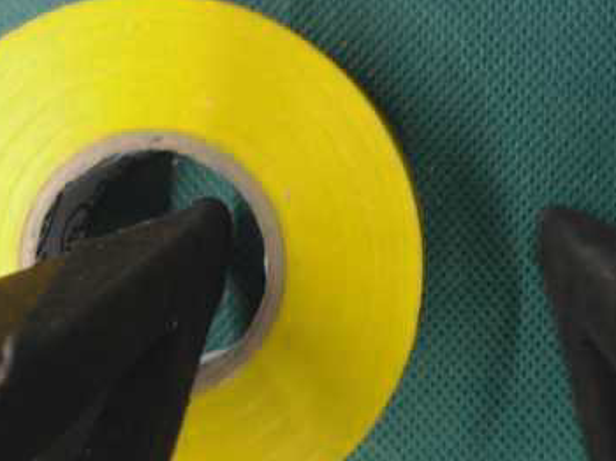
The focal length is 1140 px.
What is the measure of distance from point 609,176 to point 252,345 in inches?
2.32

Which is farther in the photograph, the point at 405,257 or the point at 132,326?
the point at 405,257

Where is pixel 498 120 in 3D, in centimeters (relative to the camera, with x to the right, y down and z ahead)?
(2.9, -1.7, 17.1)

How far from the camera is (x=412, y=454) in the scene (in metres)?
0.175

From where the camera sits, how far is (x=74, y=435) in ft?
0.420

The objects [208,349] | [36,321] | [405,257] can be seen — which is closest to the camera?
[36,321]

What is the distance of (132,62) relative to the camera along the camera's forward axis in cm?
15.8

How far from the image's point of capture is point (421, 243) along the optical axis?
0.155 metres

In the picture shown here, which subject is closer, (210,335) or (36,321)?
(36,321)

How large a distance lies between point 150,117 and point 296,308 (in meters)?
0.033

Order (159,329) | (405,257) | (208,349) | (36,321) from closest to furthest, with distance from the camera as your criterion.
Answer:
(36,321) → (159,329) → (405,257) → (208,349)

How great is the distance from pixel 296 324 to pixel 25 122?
0.153 feet

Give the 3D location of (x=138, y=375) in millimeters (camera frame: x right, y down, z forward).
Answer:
(-19, 17, 134)

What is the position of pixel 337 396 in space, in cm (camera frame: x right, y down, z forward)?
(0.4, 2.3, 15.6)

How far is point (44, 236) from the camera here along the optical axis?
0.163 metres

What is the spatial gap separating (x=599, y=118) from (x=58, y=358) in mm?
97

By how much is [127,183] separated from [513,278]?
6.1 cm

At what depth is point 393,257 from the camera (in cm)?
15.4

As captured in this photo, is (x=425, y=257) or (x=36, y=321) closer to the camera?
(x=36, y=321)

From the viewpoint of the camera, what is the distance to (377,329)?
15.5 cm

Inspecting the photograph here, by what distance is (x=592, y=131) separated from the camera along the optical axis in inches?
6.65

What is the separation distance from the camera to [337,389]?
0.156 metres

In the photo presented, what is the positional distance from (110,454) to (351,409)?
40 mm
